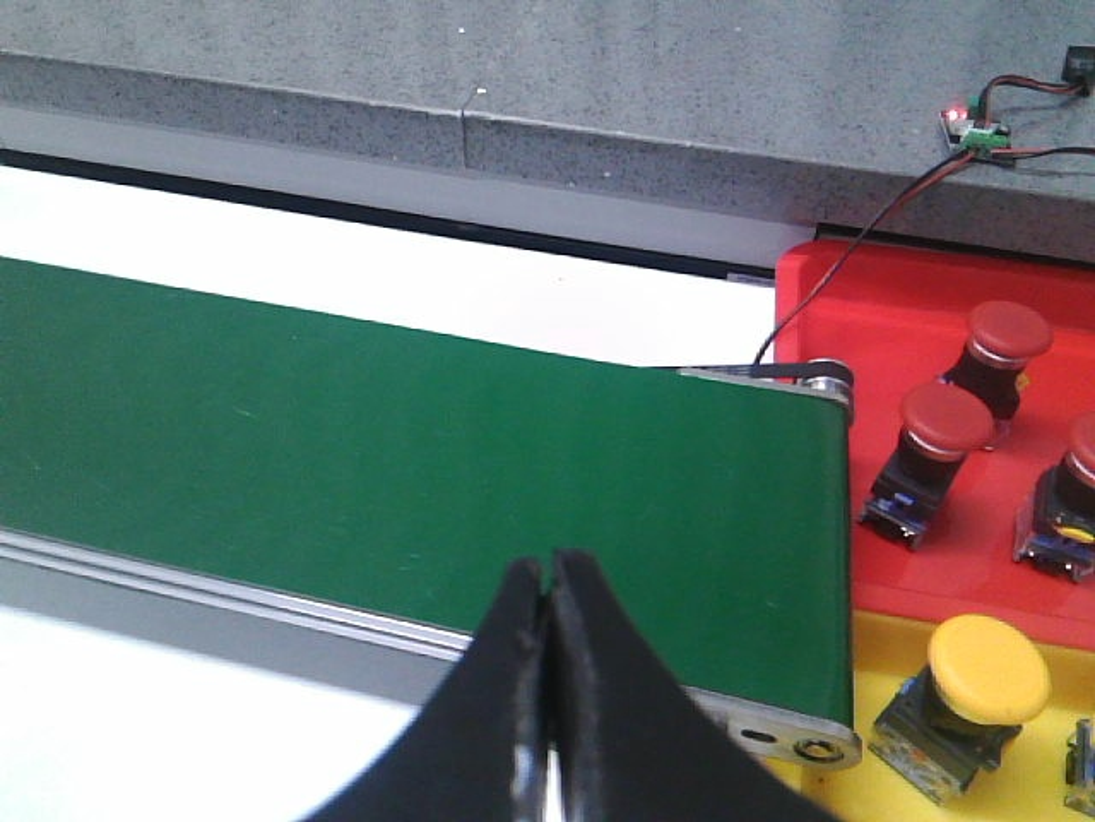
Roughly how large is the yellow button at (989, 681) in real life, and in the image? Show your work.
Physical span ≈ 3.6 cm
Opposite edges: (989, 617), (989, 723)
Span in the image = 723 - 617 = 106 px
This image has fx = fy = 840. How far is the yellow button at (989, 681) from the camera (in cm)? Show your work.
Depth = focal length · physical span / span in the image = 840 · 3.6 / 106 = 28.5 cm
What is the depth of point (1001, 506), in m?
0.418
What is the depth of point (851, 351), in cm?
49.7
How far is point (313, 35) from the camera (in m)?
0.572
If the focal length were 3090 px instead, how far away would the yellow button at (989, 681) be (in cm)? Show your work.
Depth = focal length · physical span / span in the image = 3090 · 3.6 / 106 = 104.9 cm
